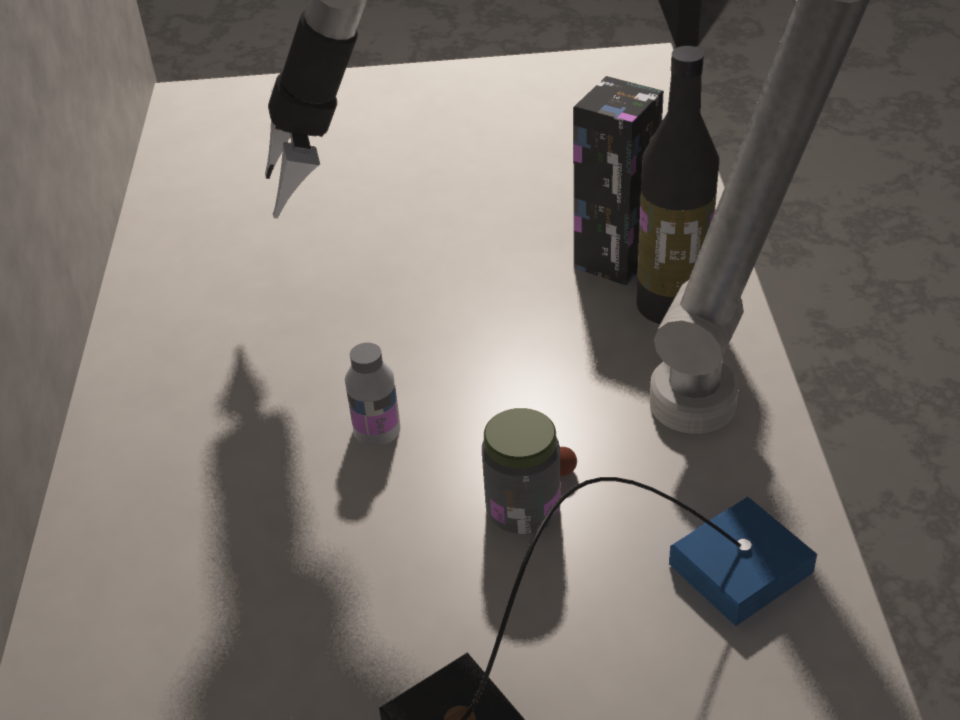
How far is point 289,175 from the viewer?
123.4cm

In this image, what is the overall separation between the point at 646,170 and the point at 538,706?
533mm

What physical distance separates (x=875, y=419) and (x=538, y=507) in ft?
4.16

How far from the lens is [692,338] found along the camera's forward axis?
3.723ft

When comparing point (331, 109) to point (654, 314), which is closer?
point (331, 109)

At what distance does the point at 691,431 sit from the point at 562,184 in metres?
0.46

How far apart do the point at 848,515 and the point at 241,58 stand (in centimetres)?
206.5

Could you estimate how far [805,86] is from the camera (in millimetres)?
941

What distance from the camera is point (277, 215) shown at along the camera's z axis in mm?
1288

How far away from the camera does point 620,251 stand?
4.457 feet

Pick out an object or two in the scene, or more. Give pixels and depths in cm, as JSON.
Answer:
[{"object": "jar", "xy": [520, 469], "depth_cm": 107.0}]

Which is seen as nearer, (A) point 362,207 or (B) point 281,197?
(B) point 281,197

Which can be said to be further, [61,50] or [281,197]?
[61,50]

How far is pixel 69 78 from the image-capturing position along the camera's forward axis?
4.522 ft

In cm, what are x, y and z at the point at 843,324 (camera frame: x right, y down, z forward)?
(69.7, -6.8, 238.3)

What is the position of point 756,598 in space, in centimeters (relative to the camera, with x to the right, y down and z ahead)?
(23.0, 19.8, 103.3)

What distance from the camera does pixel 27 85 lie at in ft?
4.06

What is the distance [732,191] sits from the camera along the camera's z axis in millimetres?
1035
